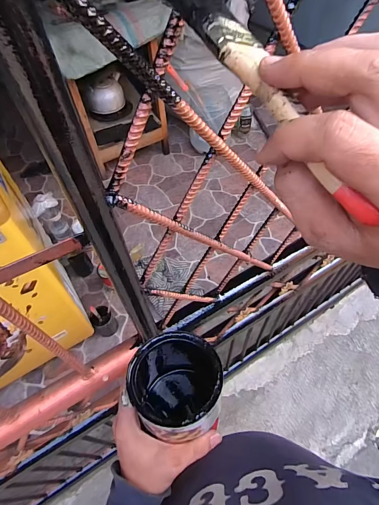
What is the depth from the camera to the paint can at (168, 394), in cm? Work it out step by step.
Edges: (174, 331), (174, 442)
Real size parallel to the image plane ~ 13.0 cm
Size in pixels = 442 - 331 = 111 px
Focal length ~ 320 px
Distance = focal length * real size / size in pixels = 320 * 13.0 / 111 = 37.5 cm
